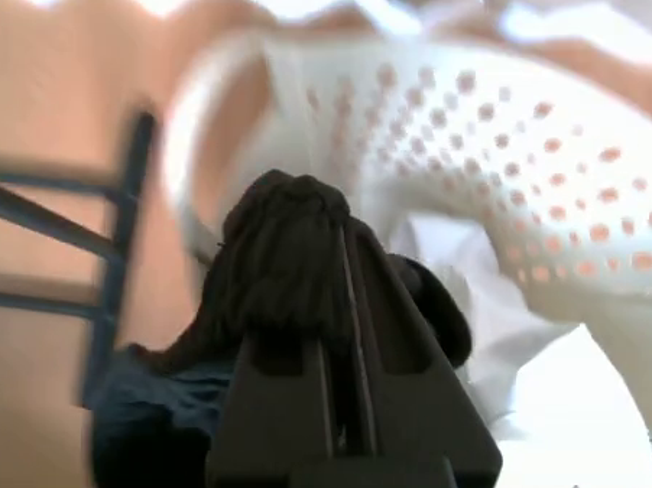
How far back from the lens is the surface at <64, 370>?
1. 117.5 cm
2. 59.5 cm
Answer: 2.
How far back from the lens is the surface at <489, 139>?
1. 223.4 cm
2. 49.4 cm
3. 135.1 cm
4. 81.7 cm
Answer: 2.
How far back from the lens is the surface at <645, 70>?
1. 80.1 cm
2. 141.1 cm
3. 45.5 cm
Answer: 1.
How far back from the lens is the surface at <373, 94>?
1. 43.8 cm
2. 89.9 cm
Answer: 1.
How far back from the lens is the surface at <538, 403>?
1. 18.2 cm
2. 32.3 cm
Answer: 2.
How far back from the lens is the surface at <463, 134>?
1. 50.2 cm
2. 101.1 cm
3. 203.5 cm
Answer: 1.
